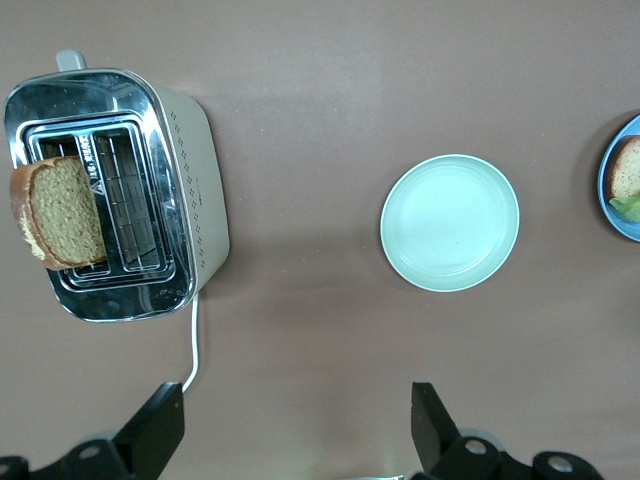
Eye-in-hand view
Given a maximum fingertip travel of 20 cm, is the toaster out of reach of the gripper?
yes
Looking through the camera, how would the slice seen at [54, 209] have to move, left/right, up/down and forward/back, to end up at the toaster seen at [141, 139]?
right by 7.5 cm, up by 6.7 cm, forward by 1.0 cm
